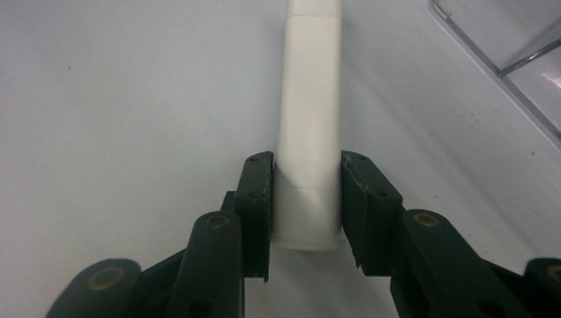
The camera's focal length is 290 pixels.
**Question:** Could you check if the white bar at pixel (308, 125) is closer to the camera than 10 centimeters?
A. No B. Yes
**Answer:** B.

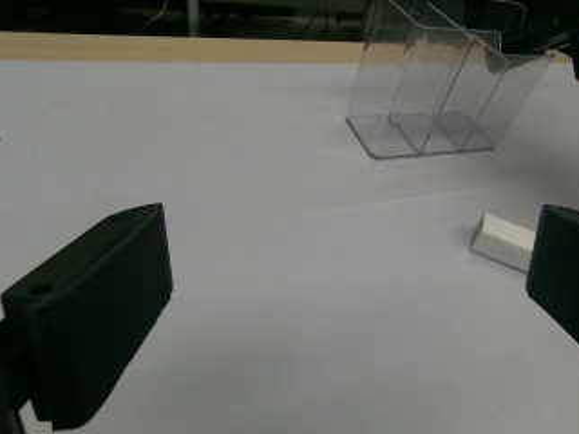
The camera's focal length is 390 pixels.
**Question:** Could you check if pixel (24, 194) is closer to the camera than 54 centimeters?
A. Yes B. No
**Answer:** A.

